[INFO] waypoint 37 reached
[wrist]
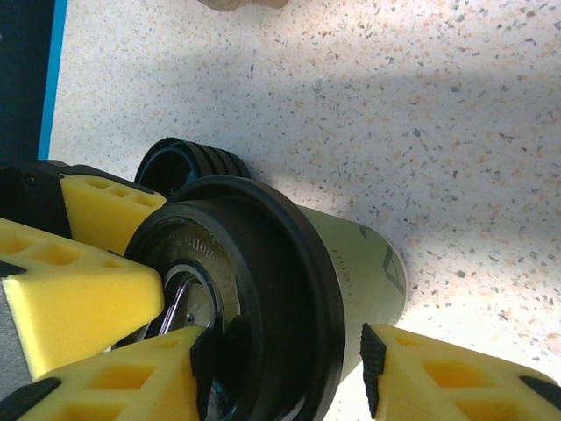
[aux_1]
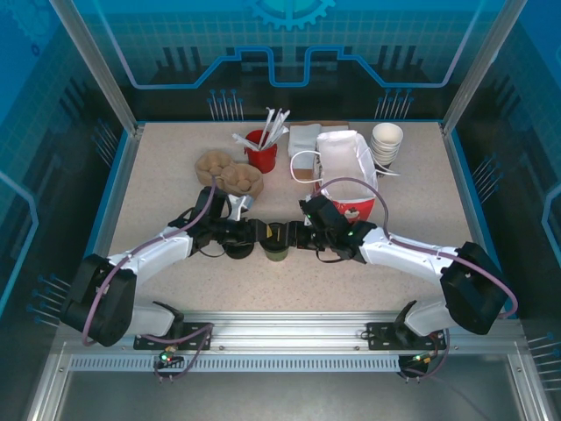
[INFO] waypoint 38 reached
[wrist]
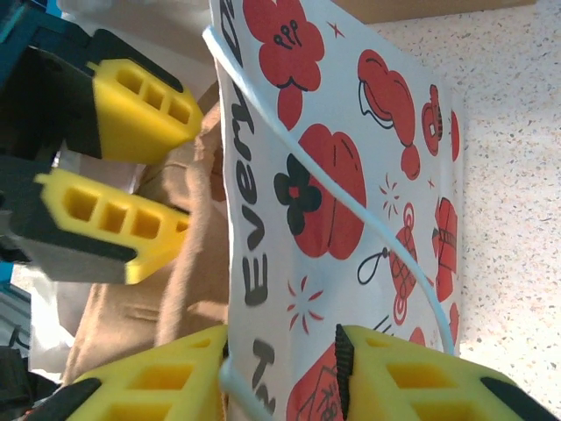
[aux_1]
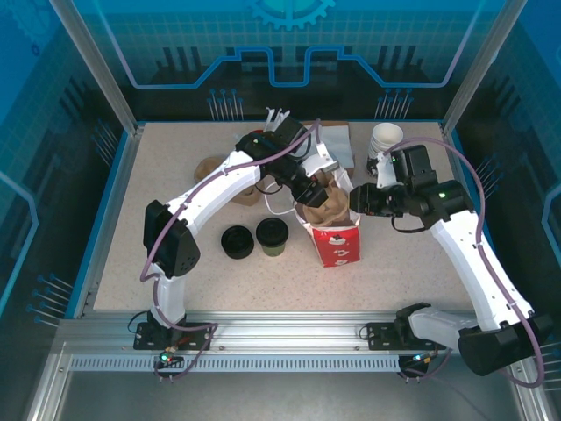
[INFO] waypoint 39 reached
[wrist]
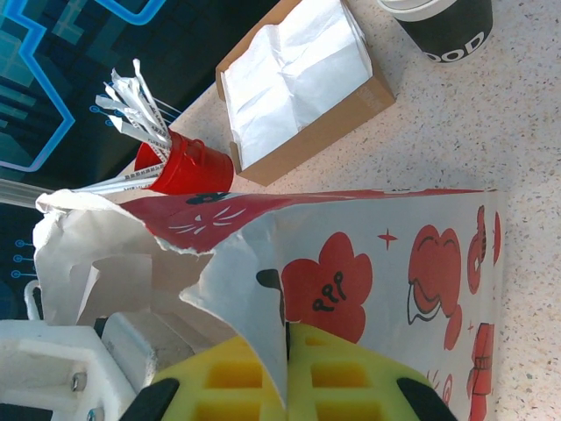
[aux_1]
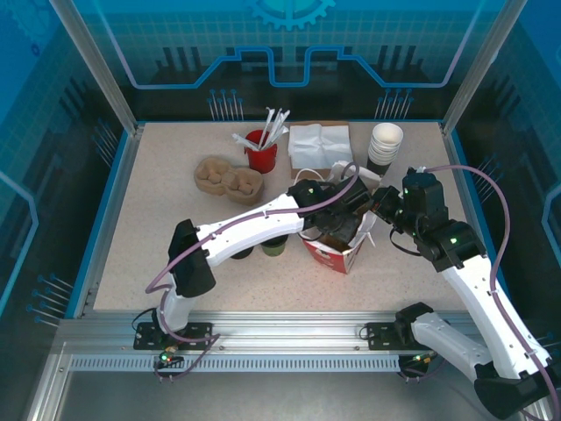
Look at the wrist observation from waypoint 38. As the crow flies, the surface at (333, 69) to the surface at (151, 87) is 7.8 centimetres.
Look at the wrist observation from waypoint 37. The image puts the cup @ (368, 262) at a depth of 13.3 centimetres.
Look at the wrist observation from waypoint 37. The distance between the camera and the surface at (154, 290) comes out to 10.5 centimetres.
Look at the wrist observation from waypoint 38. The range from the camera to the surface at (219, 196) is 13.6 centimetres.
